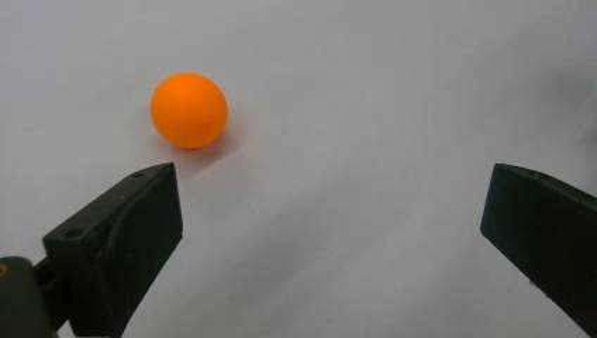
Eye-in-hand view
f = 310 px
What would you say the width of the orange ball at (189, 107) is?
[A] 2.9 inches
[B] 1.5 inches
[C] 5.5 inches
[D] 10.6 inches
B
